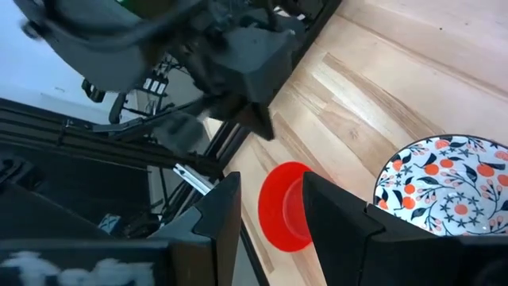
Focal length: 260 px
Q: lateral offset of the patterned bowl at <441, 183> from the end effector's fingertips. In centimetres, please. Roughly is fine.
17 cm to the right
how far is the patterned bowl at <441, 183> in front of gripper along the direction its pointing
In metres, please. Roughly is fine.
approx. 0.12 m
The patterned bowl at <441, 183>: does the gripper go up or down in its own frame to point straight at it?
down
